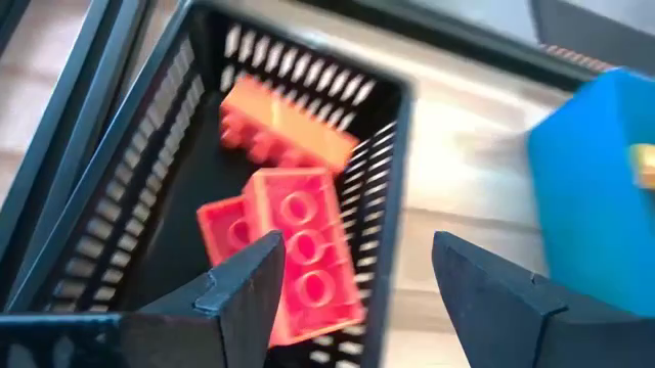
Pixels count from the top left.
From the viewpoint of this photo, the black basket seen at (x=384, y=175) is 15.2 cm away.
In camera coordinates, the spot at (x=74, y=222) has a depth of 11.1 cm.
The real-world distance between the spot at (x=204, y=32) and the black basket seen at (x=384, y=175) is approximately 10.9 cm.
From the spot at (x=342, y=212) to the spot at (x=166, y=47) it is 11.3 cm.
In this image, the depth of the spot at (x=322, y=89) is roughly 17.5 cm.
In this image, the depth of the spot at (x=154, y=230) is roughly 15.6 cm.
